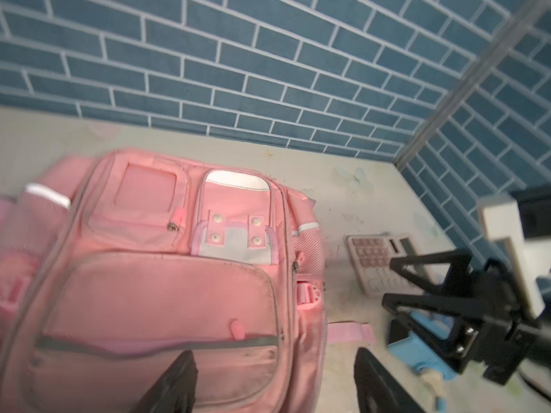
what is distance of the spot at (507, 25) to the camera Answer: 58.4 centimetres
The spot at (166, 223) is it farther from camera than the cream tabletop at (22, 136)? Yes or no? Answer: no
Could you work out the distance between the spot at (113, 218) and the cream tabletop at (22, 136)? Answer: 26.2 centimetres
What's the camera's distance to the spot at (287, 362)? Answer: 23.0 centimetres
